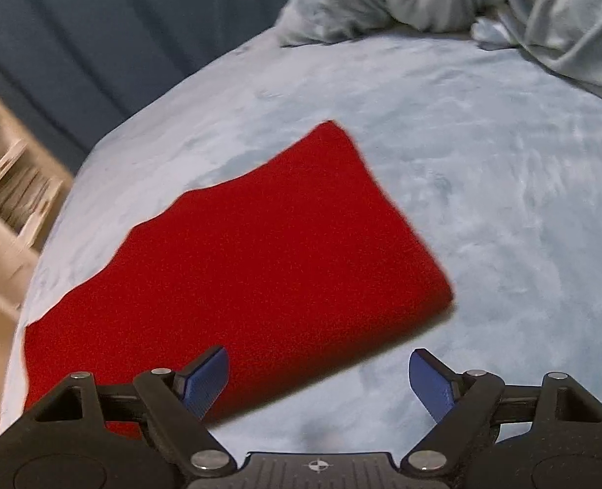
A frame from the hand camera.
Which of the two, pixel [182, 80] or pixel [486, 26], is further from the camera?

Pixel [182, 80].

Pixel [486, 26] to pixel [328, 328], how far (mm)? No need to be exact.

Around 509 millimetres.

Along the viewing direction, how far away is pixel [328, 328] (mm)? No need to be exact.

Around 265 millimetres.

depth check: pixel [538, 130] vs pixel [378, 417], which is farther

Pixel [538, 130].

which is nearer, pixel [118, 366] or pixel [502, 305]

Pixel [502, 305].

